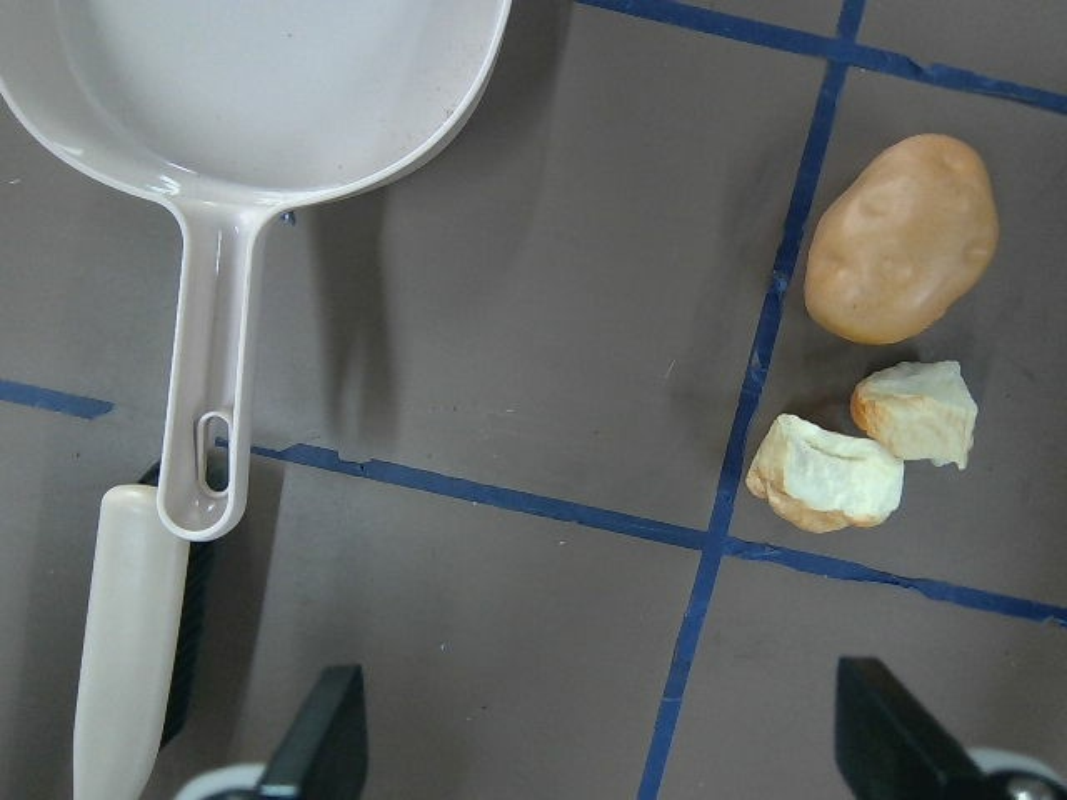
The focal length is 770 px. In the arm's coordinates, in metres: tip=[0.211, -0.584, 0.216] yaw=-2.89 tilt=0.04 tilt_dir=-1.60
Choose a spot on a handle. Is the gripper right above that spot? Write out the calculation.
Handle: at (209, 400)
Going straight down, the gripper lands at: (559, 492)
Error right in the image: about -0.134 m
Error up in the image: about 0.054 m
Image right, in the arm's axes = (cos(yaw), sin(yaw)) = (cos(-2.89), sin(-2.89)) = (-0.969, -0.249)
Image up, in the arm's axes = (-sin(yaw), cos(yaw)) = (0.249, -0.969)
Move = error right * image right + error up * image up = -0.134 * (-0.969, -0.249) + 0.054 * (0.249, -0.969) = (0.143, -0.019) m
Goal = tip + move = (0.211, -0.584) + (0.143, -0.019) = (0.354, -0.603) m
Distance to move = sqrt(0.143^2 + (-0.019)^2) = 0.144 m
Lined up (within 0.02 m)? 0.144 >= 0.02, so no
